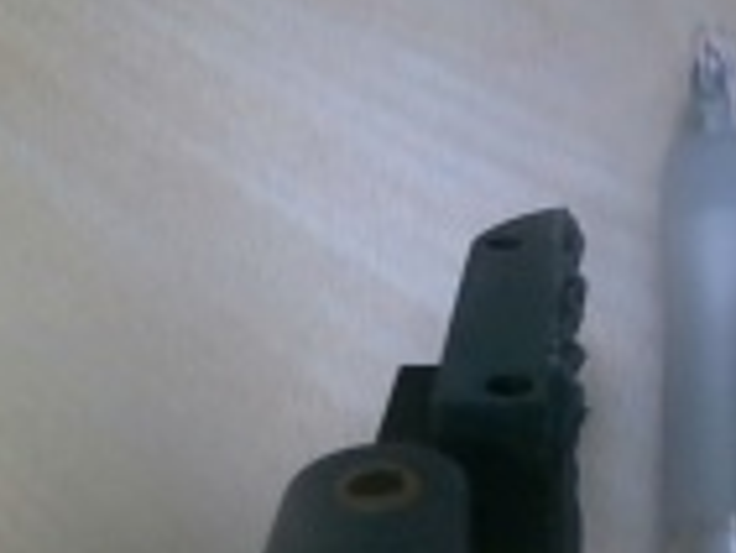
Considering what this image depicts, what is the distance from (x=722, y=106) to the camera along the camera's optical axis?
119mm

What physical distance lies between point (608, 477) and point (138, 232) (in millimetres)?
63

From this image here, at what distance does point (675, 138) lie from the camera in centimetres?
12.2

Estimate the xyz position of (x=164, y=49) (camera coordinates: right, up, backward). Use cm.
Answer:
(-2.4, 2.8, -14.3)

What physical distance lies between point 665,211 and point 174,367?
0.179ft

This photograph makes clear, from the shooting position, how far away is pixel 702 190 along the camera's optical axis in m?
0.10

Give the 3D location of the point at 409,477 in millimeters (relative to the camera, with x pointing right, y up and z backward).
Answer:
(3, -12, -71)

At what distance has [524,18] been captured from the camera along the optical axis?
134 millimetres

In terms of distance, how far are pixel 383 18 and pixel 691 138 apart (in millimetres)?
42

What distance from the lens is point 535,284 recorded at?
8.5 centimetres

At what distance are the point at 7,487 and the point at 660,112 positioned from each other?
0.08 meters

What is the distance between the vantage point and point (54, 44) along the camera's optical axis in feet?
0.48

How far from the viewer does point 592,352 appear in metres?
0.10

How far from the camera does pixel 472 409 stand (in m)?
0.07
